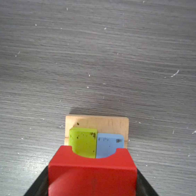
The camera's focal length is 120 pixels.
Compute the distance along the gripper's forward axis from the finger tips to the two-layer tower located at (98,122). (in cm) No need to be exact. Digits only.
5
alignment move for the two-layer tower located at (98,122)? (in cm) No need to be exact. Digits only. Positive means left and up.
[+0, +1]
